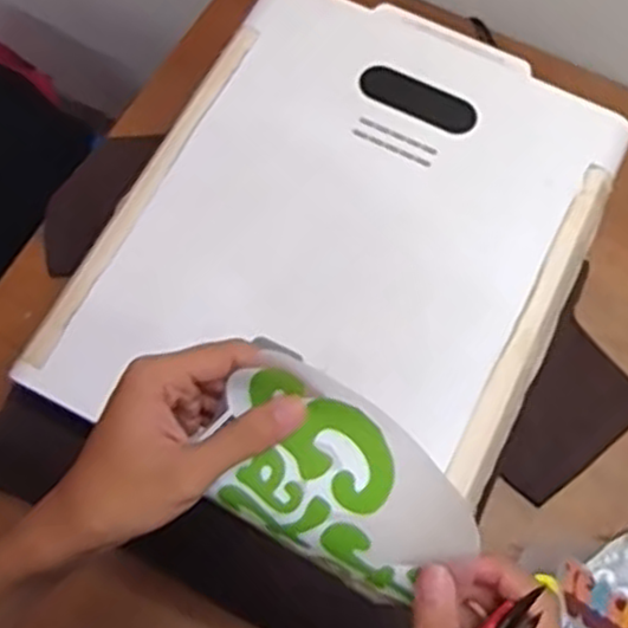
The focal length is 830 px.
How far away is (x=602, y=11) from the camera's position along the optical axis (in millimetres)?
1096

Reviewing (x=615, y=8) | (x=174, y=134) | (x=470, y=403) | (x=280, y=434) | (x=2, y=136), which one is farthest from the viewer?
(x=2, y=136)

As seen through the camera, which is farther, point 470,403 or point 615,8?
point 615,8

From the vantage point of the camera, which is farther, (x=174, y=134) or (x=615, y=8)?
(x=615, y=8)

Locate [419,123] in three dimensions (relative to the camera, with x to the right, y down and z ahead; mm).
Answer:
(104, -188, 814)

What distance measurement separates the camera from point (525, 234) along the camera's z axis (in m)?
0.766

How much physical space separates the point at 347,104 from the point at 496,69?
6.20 inches

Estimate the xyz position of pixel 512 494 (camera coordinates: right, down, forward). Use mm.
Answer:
(202, 184, 854)

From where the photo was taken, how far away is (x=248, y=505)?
1.298ft

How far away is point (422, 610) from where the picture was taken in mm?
365

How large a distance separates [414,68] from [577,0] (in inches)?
16.10

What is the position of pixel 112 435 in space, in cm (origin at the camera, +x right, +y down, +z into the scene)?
(-9.1, 5.5, 37.6)

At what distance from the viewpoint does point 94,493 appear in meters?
0.375

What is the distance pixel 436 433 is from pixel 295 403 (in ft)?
1.171

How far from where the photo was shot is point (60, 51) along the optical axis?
1952 mm

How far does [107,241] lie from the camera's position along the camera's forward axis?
757 millimetres

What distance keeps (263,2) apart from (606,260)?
48.3 cm

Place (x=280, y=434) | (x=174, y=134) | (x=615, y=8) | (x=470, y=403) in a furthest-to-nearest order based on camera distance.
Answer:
(x=615, y=8) → (x=174, y=134) → (x=470, y=403) → (x=280, y=434)

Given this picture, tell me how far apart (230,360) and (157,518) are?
78 millimetres

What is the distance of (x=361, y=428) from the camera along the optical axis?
14.93 inches

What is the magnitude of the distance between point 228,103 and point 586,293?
454 millimetres

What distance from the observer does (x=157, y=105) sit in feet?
3.248

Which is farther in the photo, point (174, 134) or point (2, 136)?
point (2, 136)
